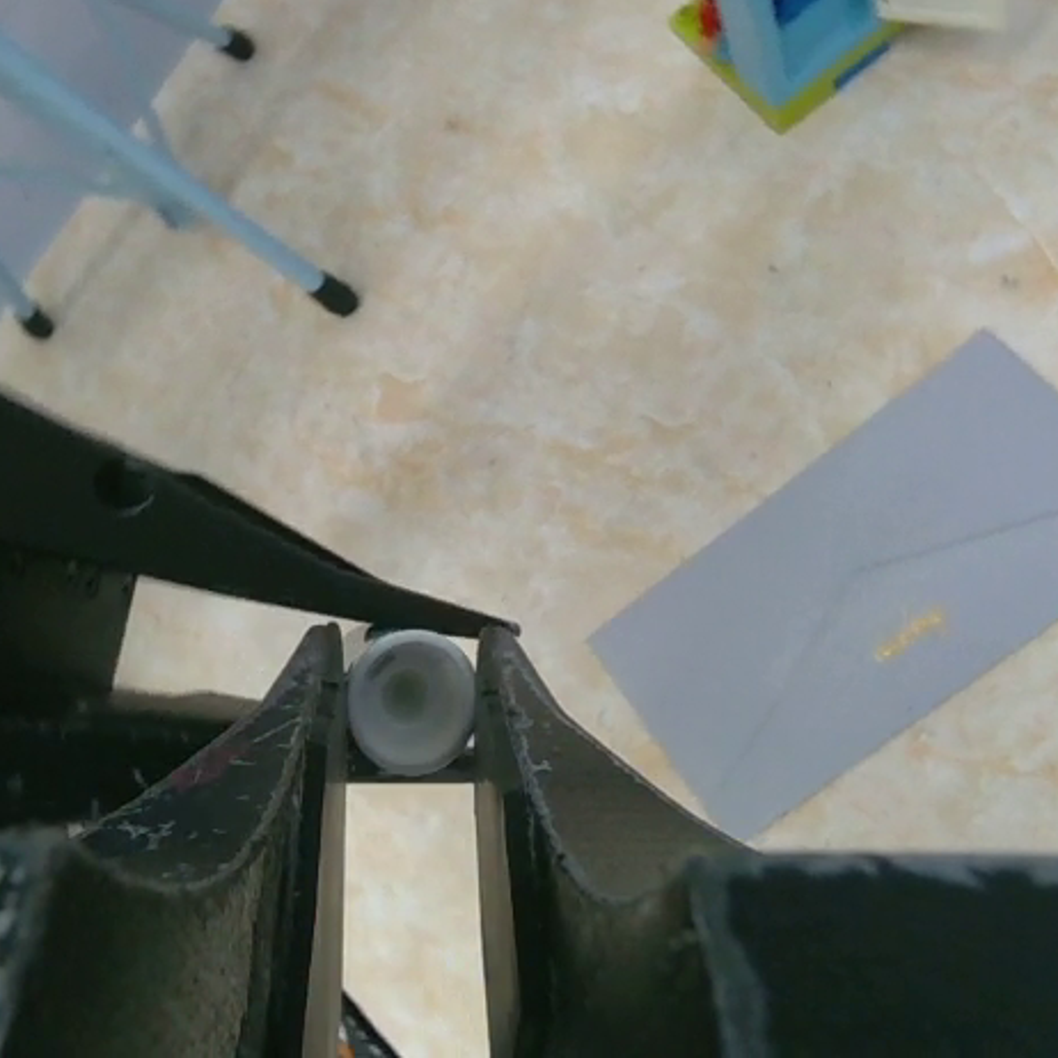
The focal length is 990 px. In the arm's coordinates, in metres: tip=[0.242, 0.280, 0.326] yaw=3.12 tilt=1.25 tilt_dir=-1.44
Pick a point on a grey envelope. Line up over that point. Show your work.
Grey envelope: pixel (962, 520)
Where the gripper would land: (729, 797)
Offset right in the picture: about 0.106 m
Offset up in the picture: about 0.107 m
Picture right, in the arm's axes = (cos(yaw), sin(yaw)) = (cos(3.12), sin(3.12)) = (-1.000, 0.022)
Picture up, in the arm's axes = (-sin(yaw), cos(yaw)) = (-0.022, -1.000)
Move = offset right * picture right + offset up * picture up = 0.106 * (-1.000, 0.022) + 0.107 * (-0.022, -1.000) = (-0.108, -0.105) m
Goal = tip + move = (0.242, 0.280) + (-0.108, -0.105) = (0.134, 0.175) m
Distance to move = sqrt((-0.108)^2 + (-0.105)^2) = 0.151 m
Already lined up (within 0.02 m)? 0.151 >= 0.02, so no
